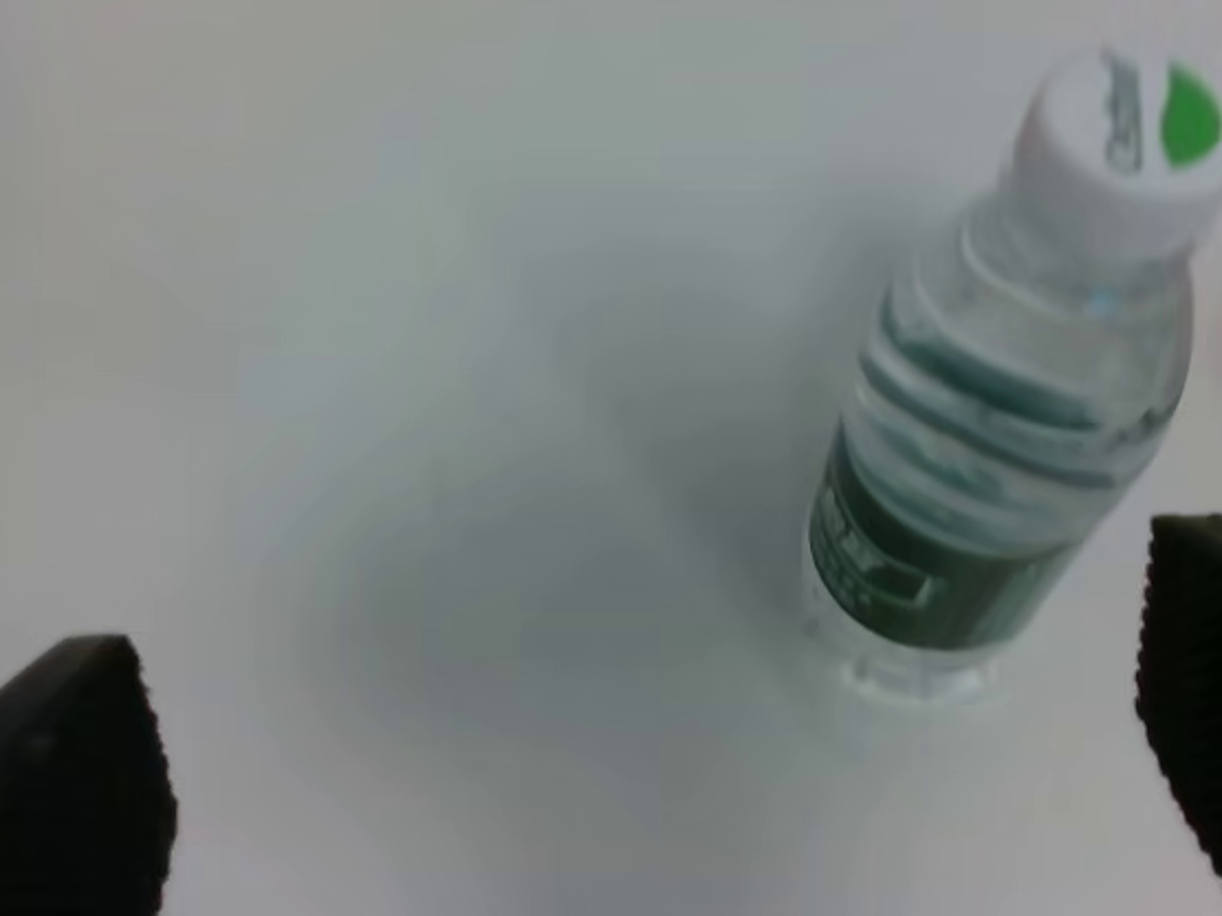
The real width of the bottle is roughly 56mm.
Relative to the camera, the bottle sits at a depth of 240mm.
